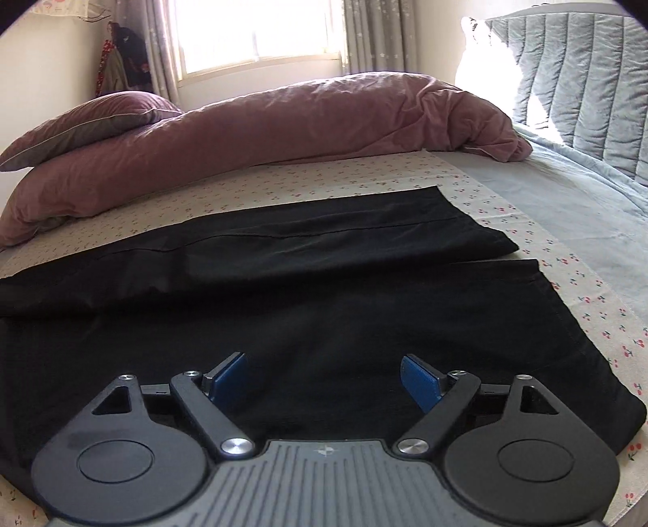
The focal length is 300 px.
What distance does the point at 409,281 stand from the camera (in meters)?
0.281

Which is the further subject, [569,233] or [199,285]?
[569,233]

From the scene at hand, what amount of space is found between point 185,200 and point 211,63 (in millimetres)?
2206

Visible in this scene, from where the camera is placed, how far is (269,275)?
0.952 feet

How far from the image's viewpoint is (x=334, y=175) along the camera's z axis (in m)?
0.585

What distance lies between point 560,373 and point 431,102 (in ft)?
2.415

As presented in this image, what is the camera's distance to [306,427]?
17.6 centimetres

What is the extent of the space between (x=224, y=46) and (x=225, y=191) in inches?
87.83

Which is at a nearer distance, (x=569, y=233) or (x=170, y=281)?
(x=170, y=281)

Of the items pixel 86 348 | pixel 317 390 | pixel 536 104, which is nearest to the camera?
pixel 317 390

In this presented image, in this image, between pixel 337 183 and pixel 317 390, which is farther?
pixel 337 183

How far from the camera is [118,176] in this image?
549 millimetres

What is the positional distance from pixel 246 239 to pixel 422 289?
0.675 ft

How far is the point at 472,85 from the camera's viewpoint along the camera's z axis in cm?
119.9

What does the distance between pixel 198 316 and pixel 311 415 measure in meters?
0.146

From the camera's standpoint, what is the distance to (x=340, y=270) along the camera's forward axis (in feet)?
0.959

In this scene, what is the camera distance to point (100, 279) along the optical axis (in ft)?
0.948

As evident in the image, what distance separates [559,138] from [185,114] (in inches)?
45.47

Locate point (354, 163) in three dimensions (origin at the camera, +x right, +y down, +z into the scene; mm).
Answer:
(59, -278, 647)

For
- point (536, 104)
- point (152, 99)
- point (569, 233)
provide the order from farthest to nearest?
point (536, 104)
point (152, 99)
point (569, 233)

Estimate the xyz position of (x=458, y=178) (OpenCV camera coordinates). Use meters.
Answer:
(0.252, -0.205, 0.519)

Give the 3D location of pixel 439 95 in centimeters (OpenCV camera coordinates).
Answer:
(30.0, -51.3, 65.9)

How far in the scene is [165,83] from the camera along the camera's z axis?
1798mm
